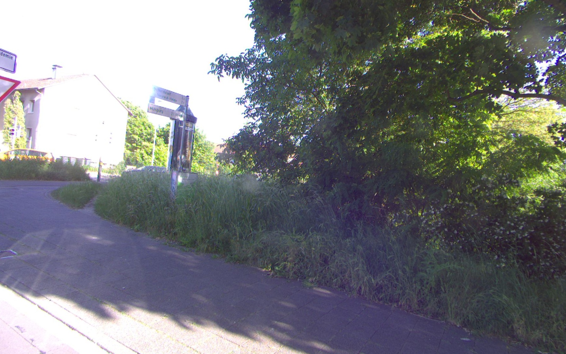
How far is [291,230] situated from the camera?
19.8 ft

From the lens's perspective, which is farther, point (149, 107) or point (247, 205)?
point (149, 107)

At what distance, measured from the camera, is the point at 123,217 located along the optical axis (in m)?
7.55

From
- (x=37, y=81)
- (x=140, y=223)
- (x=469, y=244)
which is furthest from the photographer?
(x=37, y=81)

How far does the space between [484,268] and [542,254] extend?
2.29 meters

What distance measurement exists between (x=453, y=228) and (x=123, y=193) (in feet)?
24.2

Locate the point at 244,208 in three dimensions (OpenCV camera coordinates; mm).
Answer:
(-843, 659, 7173)

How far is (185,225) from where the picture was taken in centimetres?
660

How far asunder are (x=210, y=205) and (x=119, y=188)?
10.3 feet

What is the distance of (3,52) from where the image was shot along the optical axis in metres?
8.76

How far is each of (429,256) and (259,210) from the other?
3655 mm

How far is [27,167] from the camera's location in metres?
13.2

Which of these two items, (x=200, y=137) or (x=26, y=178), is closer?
(x=26, y=178)

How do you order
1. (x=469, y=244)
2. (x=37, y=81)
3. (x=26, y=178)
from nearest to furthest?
1. (x=469, y=244)
2. (x=26, y=178)
3. (x=37, y=81)

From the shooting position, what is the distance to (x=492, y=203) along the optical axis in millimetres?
6487

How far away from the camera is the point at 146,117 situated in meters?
73.7

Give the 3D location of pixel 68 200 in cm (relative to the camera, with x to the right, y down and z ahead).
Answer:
(-601, 62, 922)

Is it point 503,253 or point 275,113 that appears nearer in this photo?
point 503,253

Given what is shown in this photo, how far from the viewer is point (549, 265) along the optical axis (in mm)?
5561

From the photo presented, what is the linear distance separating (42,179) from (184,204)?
32.6 ft

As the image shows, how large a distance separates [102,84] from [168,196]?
36020 mm

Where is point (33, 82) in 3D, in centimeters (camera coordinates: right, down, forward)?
(-2912, -1057, 3897)

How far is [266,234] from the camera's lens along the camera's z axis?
6.02 meters
